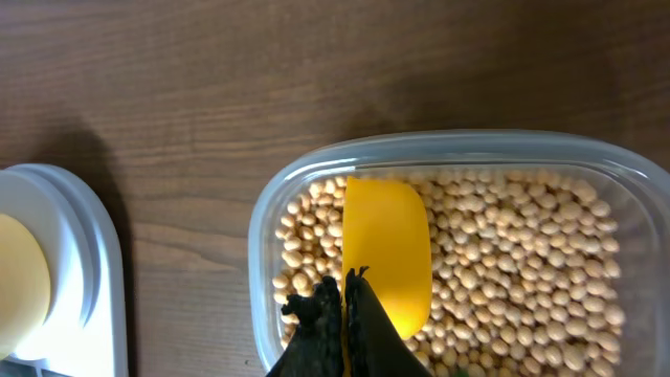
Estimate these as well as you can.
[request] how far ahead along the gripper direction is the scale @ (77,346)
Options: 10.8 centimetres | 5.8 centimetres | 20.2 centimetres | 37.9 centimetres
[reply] 10.8 centimetres
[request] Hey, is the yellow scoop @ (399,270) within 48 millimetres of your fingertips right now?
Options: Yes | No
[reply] Yes
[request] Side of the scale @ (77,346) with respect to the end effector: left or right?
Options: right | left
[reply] left
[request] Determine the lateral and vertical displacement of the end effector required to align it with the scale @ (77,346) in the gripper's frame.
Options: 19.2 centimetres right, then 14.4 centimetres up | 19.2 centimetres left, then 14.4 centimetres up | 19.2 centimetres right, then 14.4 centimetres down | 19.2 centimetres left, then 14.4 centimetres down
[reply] 19.2 centimetres left, then 14.4 centimetres down
